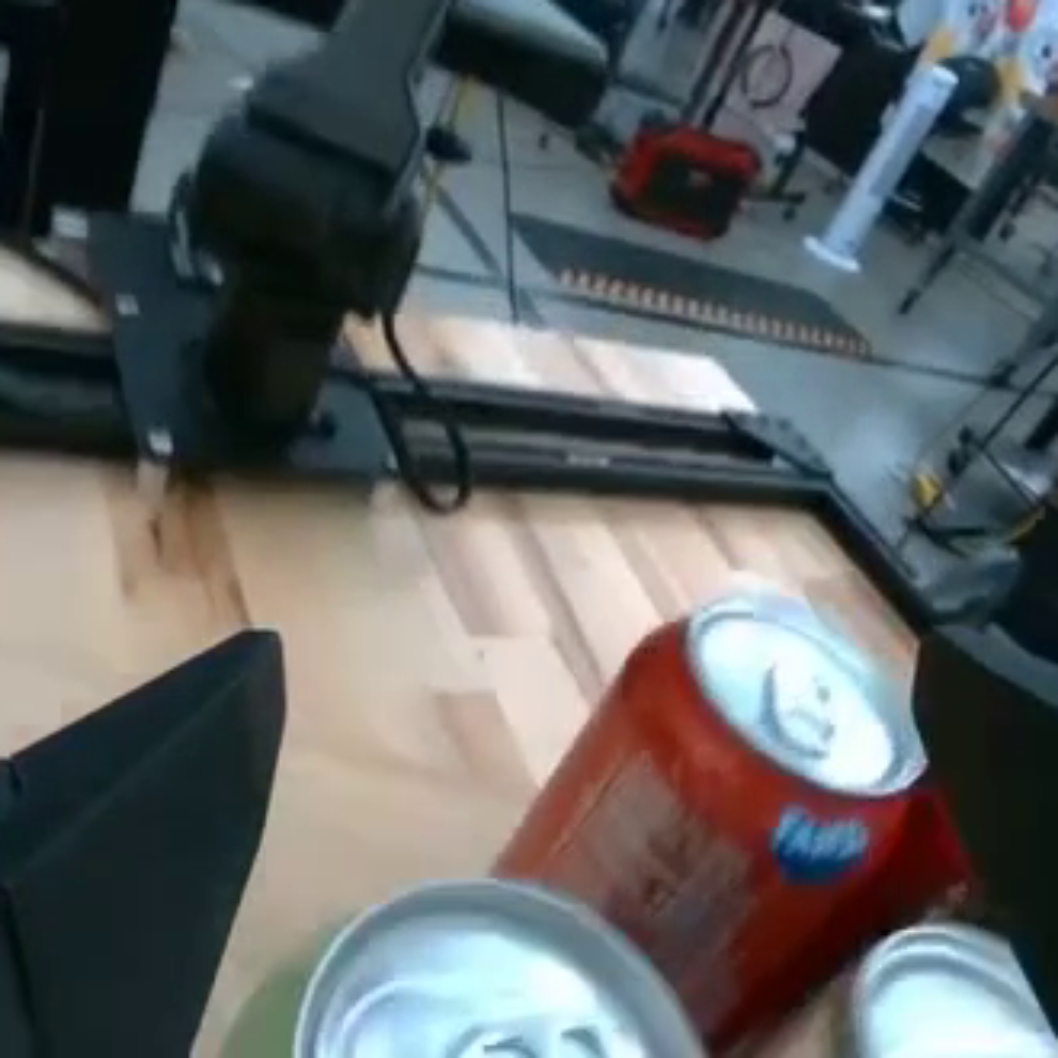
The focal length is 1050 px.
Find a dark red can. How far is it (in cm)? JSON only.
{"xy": [719, 815], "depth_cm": 19.7}
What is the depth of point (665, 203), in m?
3.632
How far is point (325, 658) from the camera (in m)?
0.395
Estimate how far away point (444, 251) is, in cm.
274.5
